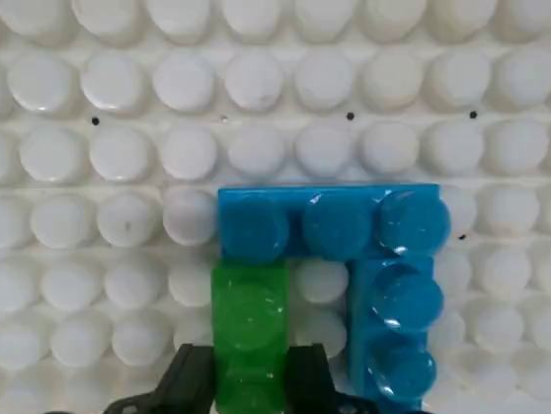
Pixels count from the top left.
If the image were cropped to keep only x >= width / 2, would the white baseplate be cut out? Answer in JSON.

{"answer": "yes"}

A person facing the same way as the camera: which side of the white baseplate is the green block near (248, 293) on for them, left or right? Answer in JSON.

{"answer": "right"}

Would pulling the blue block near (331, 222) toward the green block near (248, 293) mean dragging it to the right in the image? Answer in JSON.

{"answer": "no"}

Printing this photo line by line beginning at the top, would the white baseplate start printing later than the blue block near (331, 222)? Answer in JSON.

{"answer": "no"}

